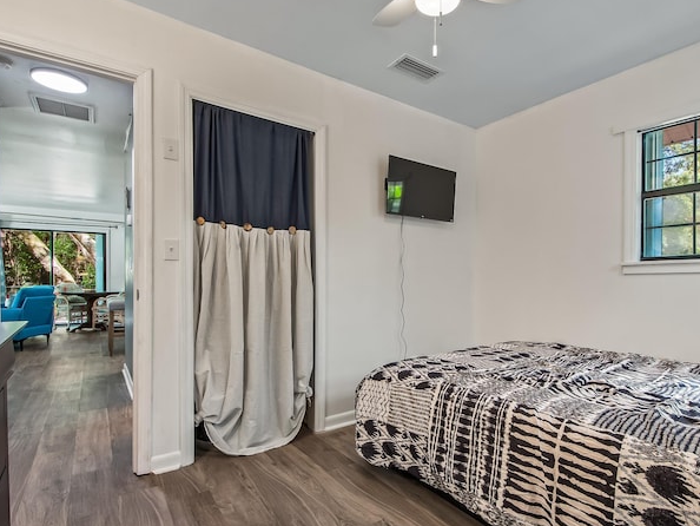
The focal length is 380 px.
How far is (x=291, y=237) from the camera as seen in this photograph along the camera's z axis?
104 inches

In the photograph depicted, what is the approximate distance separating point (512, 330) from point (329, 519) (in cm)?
244

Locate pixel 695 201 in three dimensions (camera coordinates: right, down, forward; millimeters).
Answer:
(2328, -416, 2623)

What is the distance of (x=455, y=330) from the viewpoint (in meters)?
3.63

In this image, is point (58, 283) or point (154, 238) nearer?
point (154, 238)

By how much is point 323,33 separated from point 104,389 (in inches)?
141

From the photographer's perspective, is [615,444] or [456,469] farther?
[456,469]

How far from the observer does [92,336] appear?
660 centimetres

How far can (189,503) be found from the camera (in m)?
1.79

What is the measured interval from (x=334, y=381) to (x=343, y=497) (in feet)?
3.20

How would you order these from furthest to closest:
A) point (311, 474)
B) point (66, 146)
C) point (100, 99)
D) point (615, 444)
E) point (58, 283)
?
1. point (58, 283)
2. point (66, 146)
3. point (100, 99)
4. point (311, 474)
5. point (615, 444)

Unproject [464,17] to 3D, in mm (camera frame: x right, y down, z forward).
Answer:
(648, -1388, 2190)

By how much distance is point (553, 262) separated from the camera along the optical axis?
10.6ft

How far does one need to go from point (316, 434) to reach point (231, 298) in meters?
1.13

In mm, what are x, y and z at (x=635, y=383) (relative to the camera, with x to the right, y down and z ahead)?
(1338, 566, 1812)

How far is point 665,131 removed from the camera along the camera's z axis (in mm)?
2730

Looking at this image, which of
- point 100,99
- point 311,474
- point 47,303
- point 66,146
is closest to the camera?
point 311,474

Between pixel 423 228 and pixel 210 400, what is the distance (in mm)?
2181

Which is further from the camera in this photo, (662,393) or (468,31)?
(468,31)

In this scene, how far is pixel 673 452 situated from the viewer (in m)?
1.14

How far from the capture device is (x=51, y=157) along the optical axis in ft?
16.1

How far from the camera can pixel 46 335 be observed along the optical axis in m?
6.19

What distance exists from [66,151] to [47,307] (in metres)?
2.53
